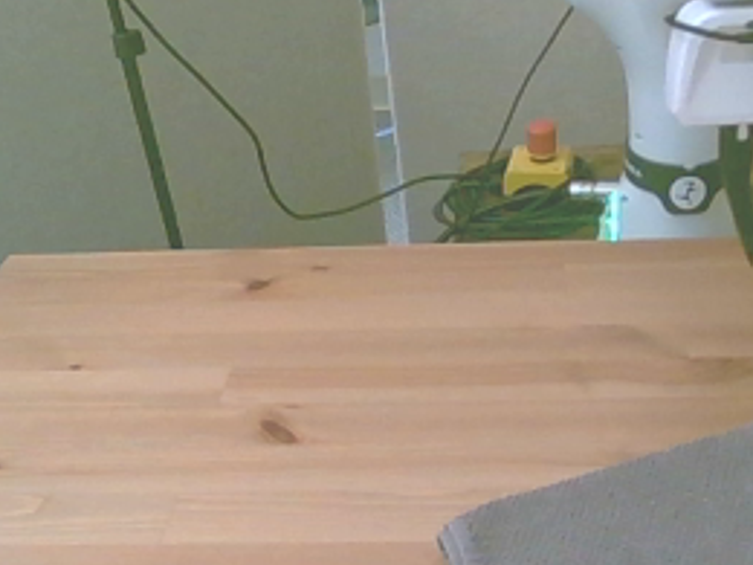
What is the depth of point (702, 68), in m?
0.685
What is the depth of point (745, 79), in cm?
69.0
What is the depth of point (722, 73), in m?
0.688
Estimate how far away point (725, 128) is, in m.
0.711
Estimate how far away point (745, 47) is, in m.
0.684
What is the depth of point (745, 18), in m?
0.664
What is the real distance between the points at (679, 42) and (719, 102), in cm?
4.7
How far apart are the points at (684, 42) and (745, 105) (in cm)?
5.8
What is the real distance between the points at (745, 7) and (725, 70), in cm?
4.1
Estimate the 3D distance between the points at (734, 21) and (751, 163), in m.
0.097
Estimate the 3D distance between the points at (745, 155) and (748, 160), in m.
0.004
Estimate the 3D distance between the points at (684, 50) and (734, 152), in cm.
7.8
